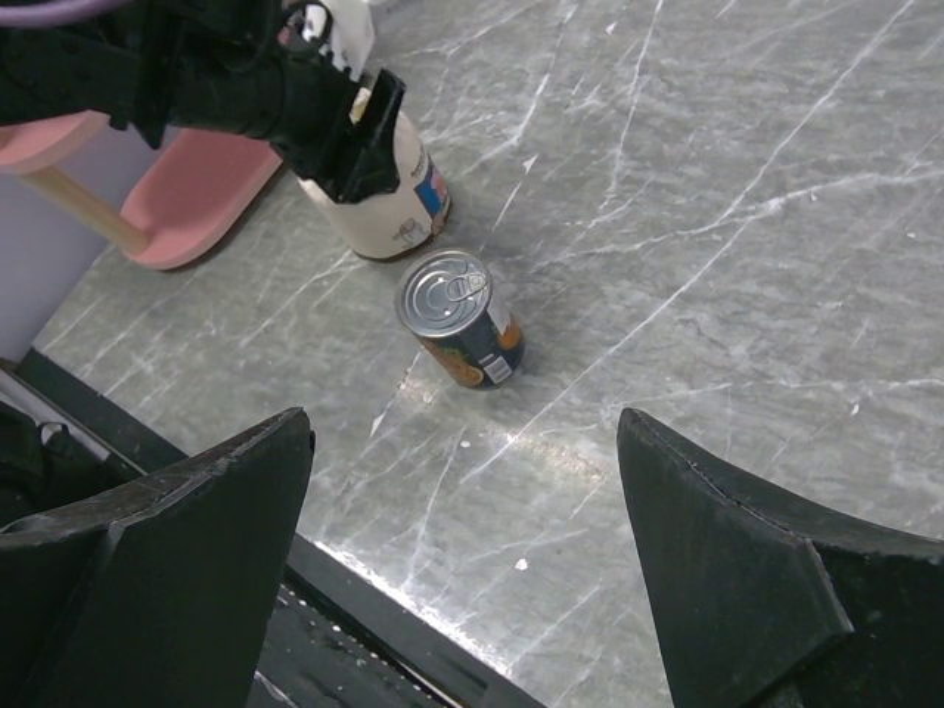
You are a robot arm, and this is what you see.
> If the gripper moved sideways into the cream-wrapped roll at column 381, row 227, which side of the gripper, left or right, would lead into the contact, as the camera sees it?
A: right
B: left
B
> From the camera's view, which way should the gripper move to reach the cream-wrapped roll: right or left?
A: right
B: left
B
